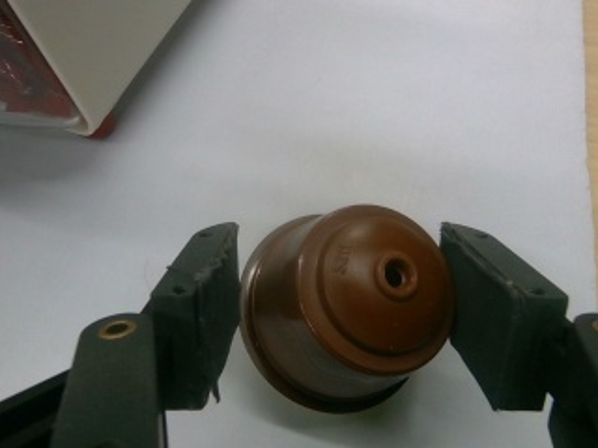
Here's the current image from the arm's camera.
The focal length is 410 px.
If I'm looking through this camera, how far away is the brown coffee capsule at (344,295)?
around 77mm
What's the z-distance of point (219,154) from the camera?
around 163mm
